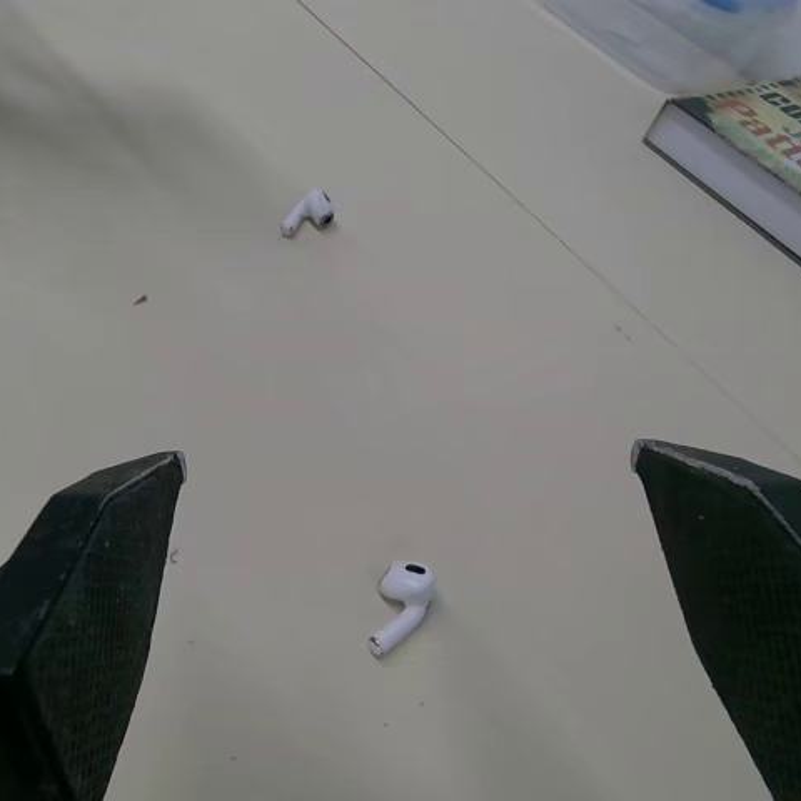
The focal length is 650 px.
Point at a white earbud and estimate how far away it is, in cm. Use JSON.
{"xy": [408, 583], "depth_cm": 20.6}
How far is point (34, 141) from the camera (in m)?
0.30
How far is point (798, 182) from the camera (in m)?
0.39
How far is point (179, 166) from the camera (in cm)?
31.5
